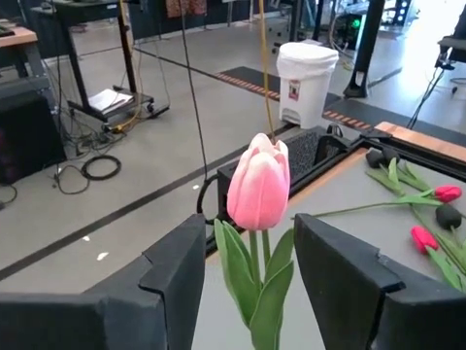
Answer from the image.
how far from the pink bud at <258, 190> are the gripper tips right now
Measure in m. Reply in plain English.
Straight-line range from the fingertips to the pink bud at <258, 190>: 0.057 m.
